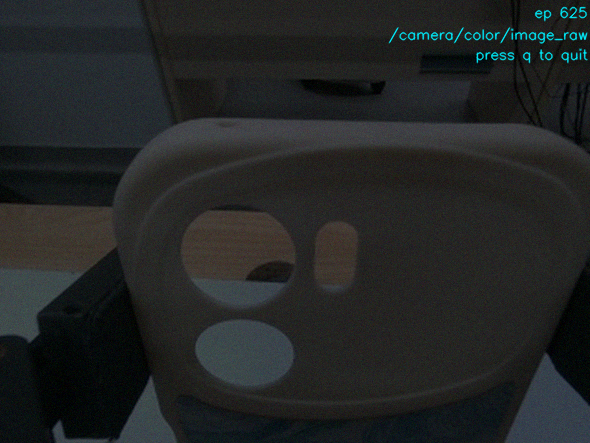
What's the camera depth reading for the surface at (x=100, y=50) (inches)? 49.0
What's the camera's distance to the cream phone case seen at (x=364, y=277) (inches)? 2.8
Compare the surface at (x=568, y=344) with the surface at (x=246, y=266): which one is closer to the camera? surface at (x=568, y=344)
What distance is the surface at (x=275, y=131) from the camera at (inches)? 2.5
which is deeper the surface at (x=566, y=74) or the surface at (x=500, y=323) surface at (x=566, y=74)
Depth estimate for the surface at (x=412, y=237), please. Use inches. 2.6
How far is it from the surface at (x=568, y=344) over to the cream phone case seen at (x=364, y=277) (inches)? 1.7
